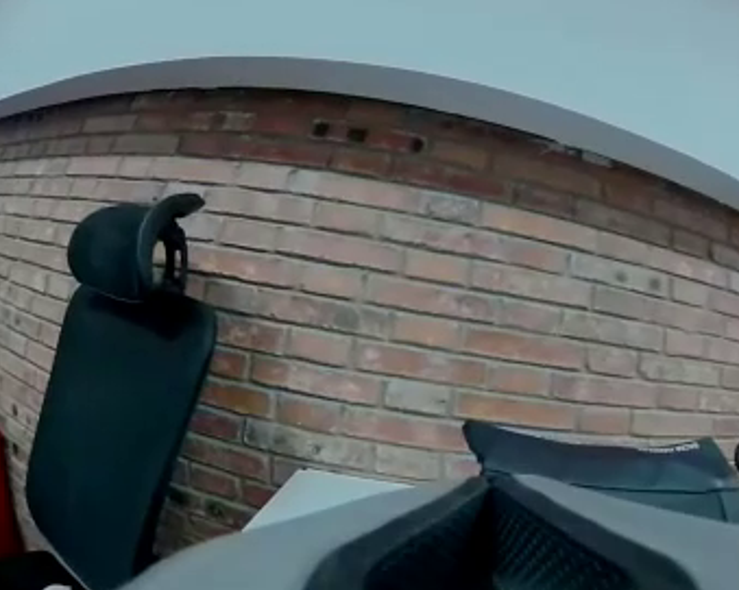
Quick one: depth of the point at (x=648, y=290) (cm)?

Around 48.6 cm.

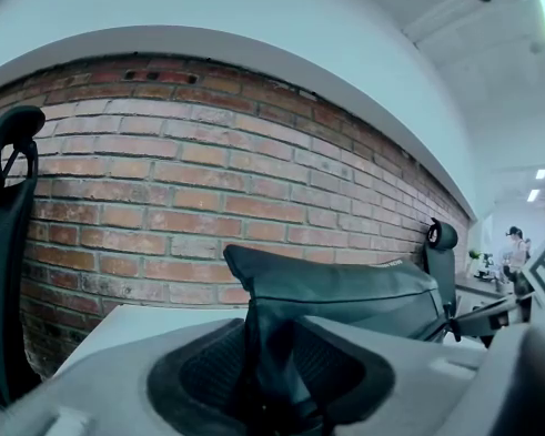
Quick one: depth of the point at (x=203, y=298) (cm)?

Around 36.7 cm.

